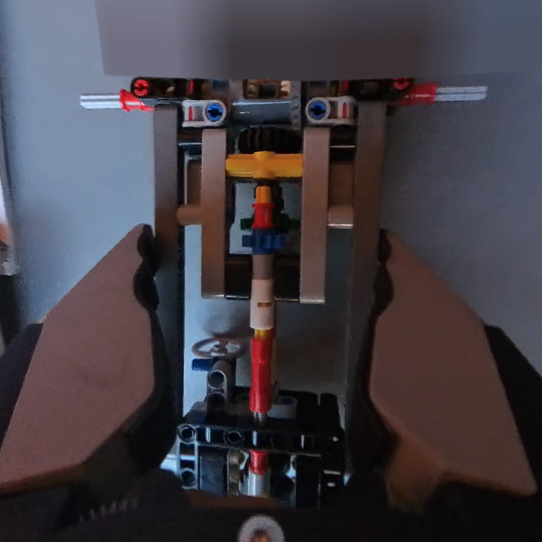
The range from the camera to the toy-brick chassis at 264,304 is 12.6 centimeters.
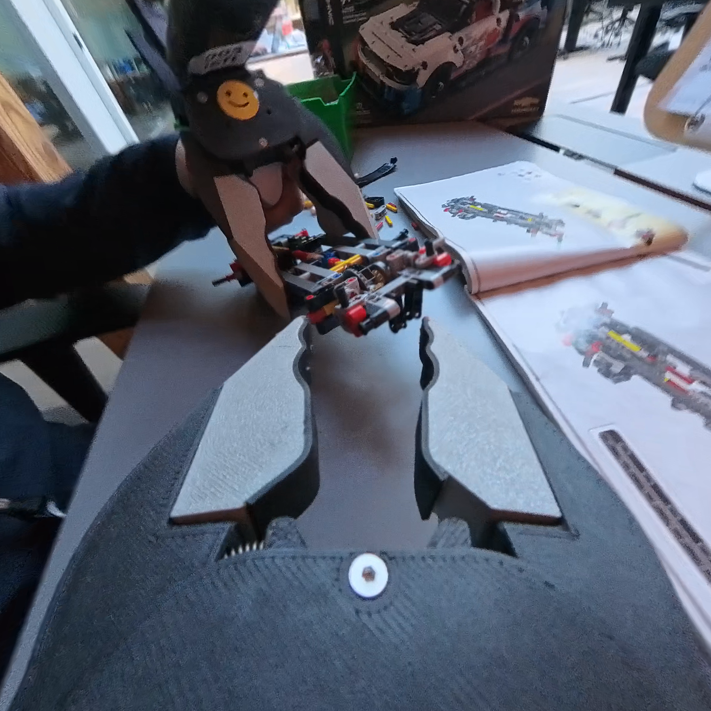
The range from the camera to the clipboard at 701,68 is 28.0 centimeters.
